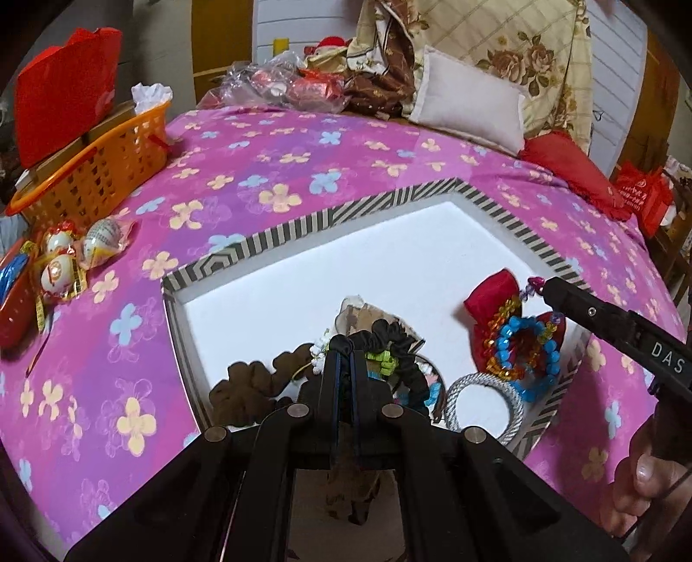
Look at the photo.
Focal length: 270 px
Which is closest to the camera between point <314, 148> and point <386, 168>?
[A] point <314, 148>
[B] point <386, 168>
B
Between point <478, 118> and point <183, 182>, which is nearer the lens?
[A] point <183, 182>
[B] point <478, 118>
A
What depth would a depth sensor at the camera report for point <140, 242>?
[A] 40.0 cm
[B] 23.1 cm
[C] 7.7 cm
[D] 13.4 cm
B
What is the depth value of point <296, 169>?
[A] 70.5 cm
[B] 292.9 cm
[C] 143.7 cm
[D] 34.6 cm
D
